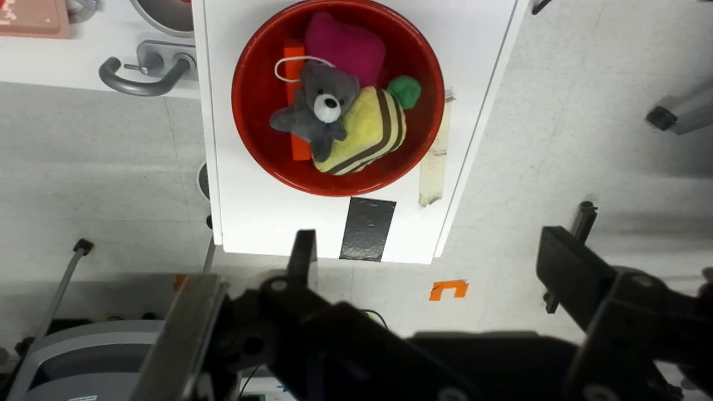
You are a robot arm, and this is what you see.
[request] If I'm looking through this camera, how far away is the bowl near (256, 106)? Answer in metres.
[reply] 0.318 m
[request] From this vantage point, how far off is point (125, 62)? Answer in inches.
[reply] 27.4 in
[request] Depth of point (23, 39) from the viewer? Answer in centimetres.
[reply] 66.7 cm
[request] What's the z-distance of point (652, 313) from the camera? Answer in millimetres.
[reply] 100 mm
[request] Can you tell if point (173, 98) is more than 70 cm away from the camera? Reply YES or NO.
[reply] YES
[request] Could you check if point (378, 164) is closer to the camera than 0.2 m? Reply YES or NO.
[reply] NO
